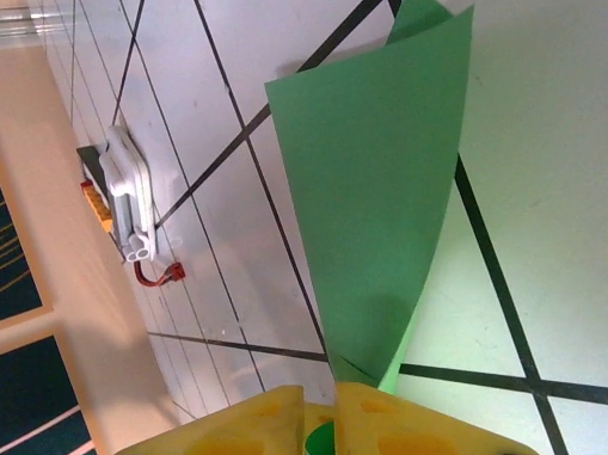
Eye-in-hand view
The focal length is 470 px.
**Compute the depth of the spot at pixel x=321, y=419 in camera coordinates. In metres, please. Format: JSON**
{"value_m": 0.149}

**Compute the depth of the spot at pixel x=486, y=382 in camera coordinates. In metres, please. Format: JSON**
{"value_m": 0.122}

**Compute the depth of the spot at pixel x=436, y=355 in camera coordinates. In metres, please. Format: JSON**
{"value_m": 0.136}

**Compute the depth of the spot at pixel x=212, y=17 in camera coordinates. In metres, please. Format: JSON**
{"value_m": 0.191}

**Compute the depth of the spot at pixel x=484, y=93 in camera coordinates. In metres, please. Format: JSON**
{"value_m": 0.098}

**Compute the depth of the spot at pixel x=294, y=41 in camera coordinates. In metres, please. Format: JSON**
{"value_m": 0.149}

